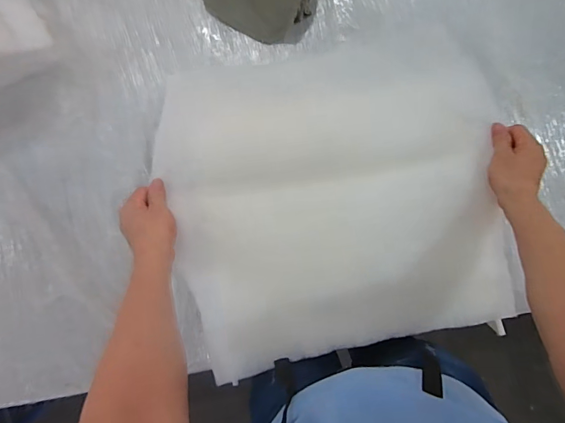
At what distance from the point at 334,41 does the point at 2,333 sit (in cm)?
77.9

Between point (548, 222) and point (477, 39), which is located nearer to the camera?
point (548, 222)

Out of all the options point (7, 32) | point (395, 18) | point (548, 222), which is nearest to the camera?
point (548, 222)

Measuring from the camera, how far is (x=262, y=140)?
0.66 metres

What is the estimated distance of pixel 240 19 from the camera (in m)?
0.66

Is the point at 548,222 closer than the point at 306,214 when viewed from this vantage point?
Yes

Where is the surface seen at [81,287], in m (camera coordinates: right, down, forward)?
(-0.348, 0.133, 0.722)

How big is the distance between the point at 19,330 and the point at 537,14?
3.453 feet

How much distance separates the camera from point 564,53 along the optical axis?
0.65 meters

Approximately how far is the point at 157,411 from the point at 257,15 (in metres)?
0.58

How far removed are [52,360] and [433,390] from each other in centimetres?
66.1

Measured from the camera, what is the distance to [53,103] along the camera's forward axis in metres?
0.69

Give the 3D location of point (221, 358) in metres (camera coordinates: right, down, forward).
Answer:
(-0.097, 0.240, 0.656)

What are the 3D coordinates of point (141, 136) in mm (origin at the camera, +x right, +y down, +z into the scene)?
(-238, -128, 695)

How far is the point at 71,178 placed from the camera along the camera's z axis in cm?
70.9

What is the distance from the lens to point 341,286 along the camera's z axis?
26.05 inches

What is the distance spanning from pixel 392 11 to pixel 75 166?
60.2 cm

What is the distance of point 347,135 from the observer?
65.9cm

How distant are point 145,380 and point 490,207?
1.788 feet

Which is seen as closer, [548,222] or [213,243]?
[548,222]

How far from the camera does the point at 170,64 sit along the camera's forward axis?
0.68m

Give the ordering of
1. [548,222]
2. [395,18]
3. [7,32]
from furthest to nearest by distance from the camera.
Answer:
[395,18] → [7,32] → [548,222]

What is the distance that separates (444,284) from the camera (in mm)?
629
